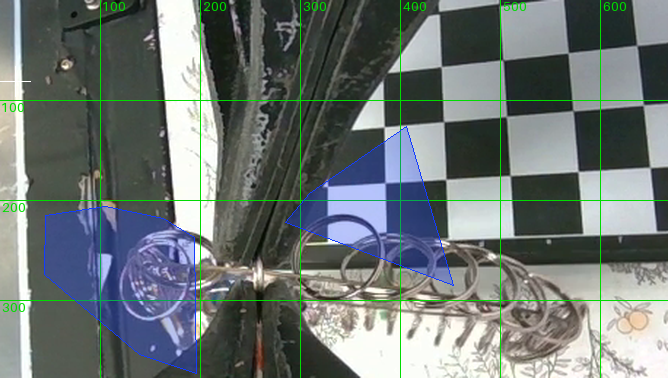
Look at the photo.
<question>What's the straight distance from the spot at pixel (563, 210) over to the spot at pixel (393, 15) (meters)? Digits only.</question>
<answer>0.277</answer>
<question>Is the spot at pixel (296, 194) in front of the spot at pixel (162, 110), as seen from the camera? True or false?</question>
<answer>True</answer>
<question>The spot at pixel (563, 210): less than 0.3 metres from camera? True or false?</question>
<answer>False</answer>
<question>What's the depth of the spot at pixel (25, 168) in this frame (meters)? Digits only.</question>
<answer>0.470</answer>
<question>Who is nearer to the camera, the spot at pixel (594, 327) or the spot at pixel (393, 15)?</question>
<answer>spot at pixel (393, 15)</answer>
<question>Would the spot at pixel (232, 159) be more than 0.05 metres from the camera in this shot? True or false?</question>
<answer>True</answer>
